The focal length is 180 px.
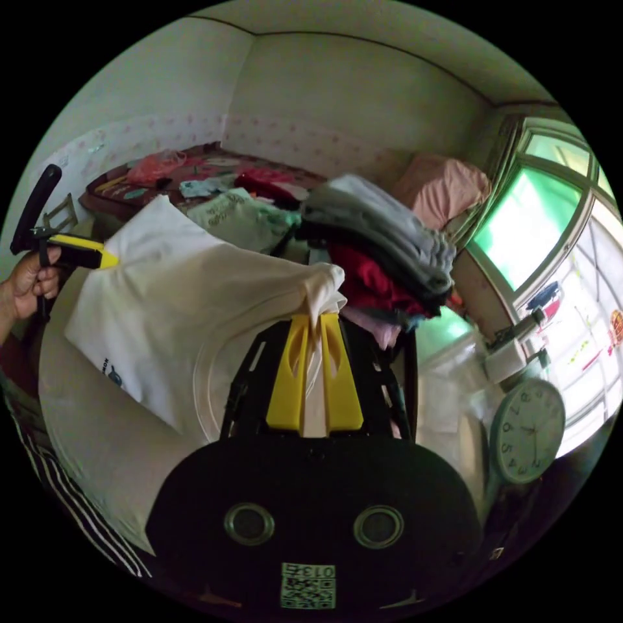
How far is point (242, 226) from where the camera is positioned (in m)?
0.407

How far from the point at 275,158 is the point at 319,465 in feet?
7.863

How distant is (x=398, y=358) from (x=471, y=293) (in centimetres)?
88.1

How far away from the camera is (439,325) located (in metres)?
0.477

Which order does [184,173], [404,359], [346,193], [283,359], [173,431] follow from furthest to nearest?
[184,173] → [404,359] → [346,193] → [173,431] → [283,359]

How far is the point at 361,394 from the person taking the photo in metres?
0.068

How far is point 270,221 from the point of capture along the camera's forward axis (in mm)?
442

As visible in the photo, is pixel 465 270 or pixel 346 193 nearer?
pixel 346 193

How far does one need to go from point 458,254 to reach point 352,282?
1.338 meters

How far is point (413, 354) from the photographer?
37.1 centimetres

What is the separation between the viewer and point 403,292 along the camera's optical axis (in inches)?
11.68

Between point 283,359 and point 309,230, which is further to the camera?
point 309,230

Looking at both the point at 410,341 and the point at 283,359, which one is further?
the point at 410,341

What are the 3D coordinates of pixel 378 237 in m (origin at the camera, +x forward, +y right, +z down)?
(0.261, 0.104, -0.124)

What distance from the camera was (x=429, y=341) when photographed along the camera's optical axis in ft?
1.365

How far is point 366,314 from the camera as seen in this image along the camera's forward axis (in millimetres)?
392

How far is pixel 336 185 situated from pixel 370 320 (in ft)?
0.920

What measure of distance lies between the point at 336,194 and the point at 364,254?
10.6 cm

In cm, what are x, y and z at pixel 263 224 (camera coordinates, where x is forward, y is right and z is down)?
(42.5, -12.5, -23.5)

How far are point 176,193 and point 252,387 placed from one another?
109.1cm

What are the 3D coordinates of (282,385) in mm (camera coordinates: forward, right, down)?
(72, -12, 29)

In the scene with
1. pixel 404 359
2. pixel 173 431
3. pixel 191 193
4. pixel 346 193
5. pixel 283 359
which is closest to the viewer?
pixel 283 359

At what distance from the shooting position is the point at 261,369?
0.078 meters
